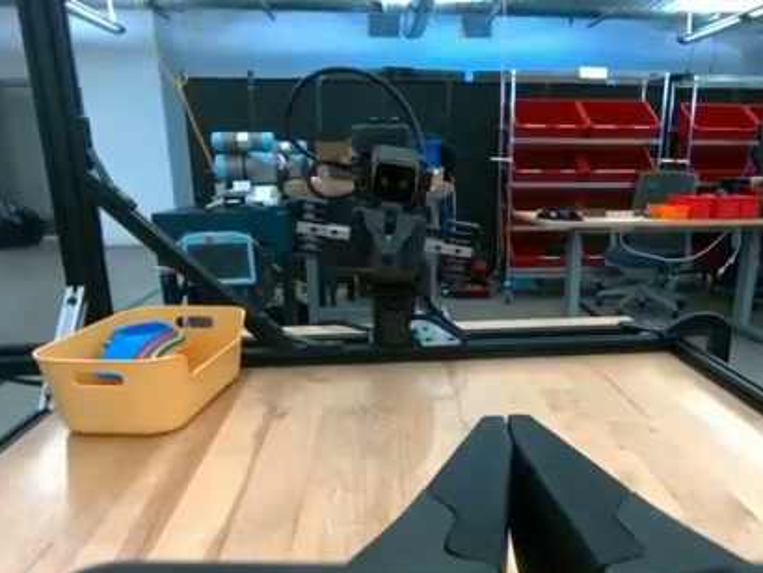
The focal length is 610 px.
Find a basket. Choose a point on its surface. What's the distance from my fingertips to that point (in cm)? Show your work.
Where the fingertips would meet: pixel (501, 440), depth ≈ 10.9 cm
Basket: pixel (120, 397), depth ≈ 54.1 cm
Forward = object depth - fingertip depth = 54.1 - 10.9 = 43.2 cm
Right of the fingertips ≈ -30.2 cm
Down from the fingertips ≈ 3.6 cm
Total distance = √(forward² + right² + down²) = √(43.2² + (-30.2)² + 3.6²) = 52.8 cm
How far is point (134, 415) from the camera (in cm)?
55.0
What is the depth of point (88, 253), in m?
0.688
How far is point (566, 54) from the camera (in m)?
4.814
